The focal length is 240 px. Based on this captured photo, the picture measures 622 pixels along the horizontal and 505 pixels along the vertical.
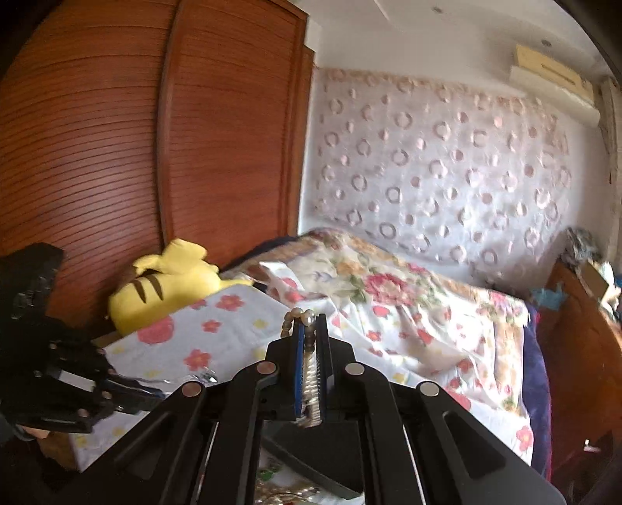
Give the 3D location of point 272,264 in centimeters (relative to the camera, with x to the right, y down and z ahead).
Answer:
(-15.2, 0.9, 97.7)

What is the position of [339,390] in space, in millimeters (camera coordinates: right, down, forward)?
(10, 43, 72)

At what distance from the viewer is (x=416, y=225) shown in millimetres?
1834

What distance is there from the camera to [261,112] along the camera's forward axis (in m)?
0.934

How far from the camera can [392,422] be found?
53mm

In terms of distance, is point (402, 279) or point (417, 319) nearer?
point (417, 319)

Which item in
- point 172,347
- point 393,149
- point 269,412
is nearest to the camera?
point 269,412

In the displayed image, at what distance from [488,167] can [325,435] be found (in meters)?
1.950

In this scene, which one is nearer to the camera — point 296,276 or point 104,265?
point 104,265

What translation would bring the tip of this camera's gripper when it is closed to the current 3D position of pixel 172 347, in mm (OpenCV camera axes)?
(-230, 107, 204)

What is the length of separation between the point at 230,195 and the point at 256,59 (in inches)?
25.80

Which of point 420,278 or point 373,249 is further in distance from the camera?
point 373,249

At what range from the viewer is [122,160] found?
54.7 centimetres

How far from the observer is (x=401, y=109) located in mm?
1532

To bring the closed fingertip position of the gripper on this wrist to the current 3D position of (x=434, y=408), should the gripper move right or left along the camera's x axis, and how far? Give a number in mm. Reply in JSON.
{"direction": "right", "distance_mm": 37}

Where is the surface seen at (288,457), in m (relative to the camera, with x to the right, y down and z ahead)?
(-0.024, 0.225, 0.207)

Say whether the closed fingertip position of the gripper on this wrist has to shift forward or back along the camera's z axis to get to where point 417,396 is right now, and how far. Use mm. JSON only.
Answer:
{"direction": "back", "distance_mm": 66}

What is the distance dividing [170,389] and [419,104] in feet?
6.981

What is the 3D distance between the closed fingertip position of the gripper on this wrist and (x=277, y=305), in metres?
0.352

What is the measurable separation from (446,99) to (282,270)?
5.783 feet

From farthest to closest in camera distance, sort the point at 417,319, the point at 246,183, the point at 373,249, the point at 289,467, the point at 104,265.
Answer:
the point at 373,249 → the point at 246,183 → the point at 417,319 → the point at 104,265 → the point at 289,467

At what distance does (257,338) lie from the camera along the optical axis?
0.385 metres

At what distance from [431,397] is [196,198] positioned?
3.160 feet

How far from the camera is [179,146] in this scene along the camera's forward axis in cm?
68.6

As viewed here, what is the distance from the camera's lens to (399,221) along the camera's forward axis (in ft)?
6.256

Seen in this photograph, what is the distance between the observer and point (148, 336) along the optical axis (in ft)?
1.124

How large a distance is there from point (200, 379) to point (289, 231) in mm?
1228
